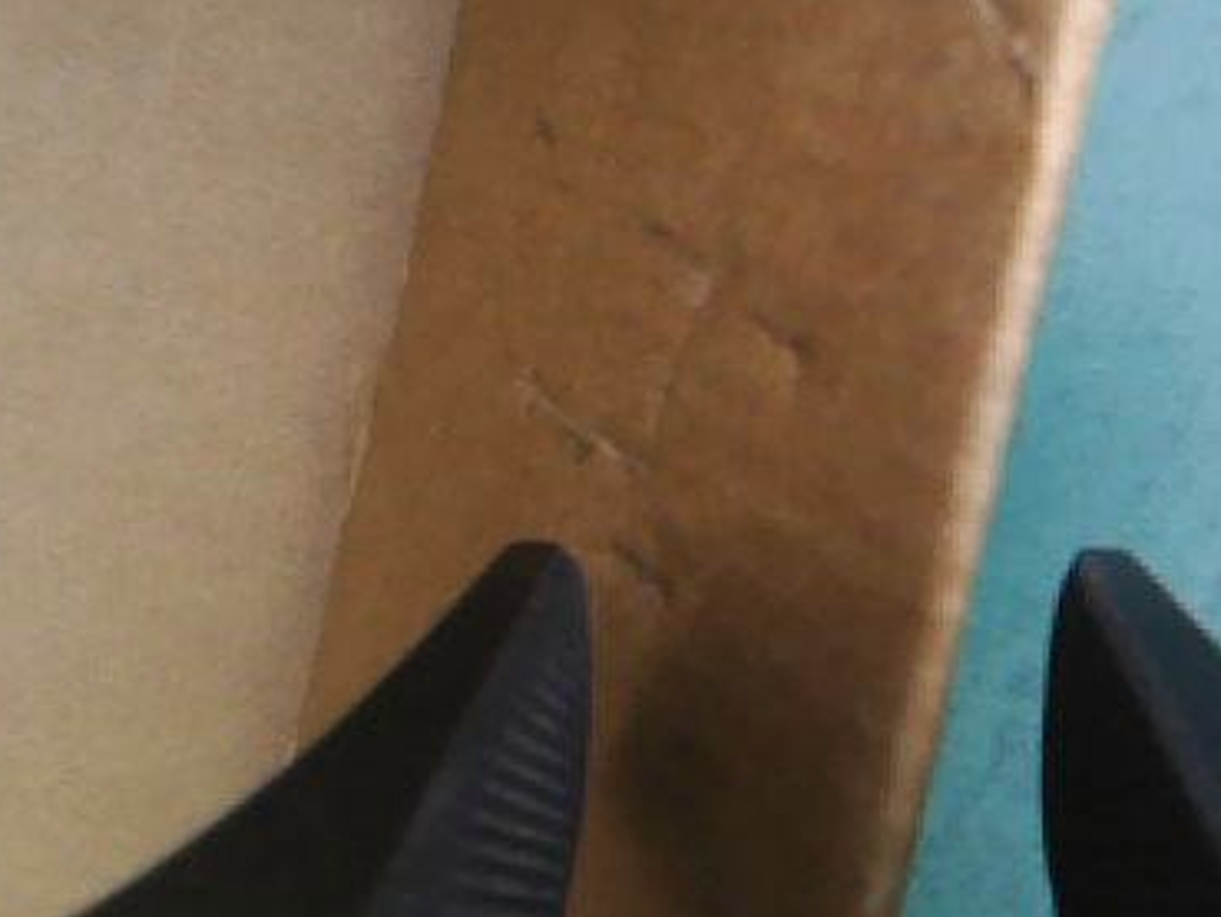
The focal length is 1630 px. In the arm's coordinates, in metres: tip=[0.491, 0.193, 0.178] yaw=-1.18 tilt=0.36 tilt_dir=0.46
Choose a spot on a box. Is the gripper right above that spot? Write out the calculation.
Box: pixel (398, 81)
Where the gripper would land: (815, 664)
Gap right in the picture ≈ -0.055 m
Gap up in the picture ≈ 0.051 m
Picture right, in the arm's axes = (cos(yaw), sin(yaw)) = (cos(-1.18), sin(-1.18)) = (0.381, -0.925)
Picture up, in the arm's axes = (-sin(yaw), cos(yaw)) = (0.925, 0.381)
Move = gap right × picture right + gap up × picture up = -0.055 × (0.381, -0.925) + 0.051 × (0.925, 0.381) = (0.026, 0.070) m
Goal = tip + move = (0.491, 0.193) + (0.026, 0.070) = (0.517, 0.263) m
Length of the move = √(0.026² + 0.070²) = 0.075 m
Lined up (within 0.02 m)? 0.075 ≥ 0.02, so no
